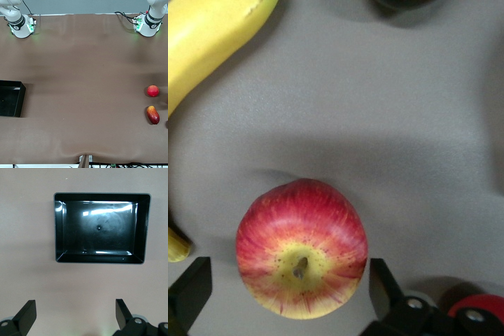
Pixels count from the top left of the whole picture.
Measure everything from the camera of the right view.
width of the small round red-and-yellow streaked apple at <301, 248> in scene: 7 centimetres.
